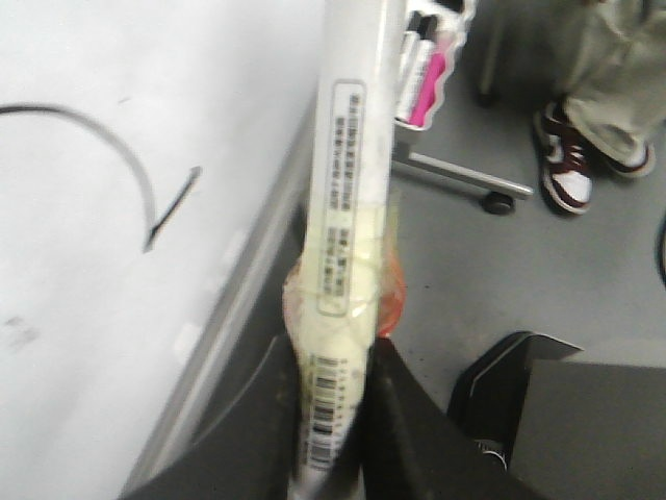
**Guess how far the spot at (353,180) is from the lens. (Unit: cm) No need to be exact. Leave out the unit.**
10

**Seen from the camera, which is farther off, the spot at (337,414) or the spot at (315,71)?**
spot at (315,71)

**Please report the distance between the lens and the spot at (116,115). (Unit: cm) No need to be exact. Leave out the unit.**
21

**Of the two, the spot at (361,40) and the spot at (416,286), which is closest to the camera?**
spot at (361,40)

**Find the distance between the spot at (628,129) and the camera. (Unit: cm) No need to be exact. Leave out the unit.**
112

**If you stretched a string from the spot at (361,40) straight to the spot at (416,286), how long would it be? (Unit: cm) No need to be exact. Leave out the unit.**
109

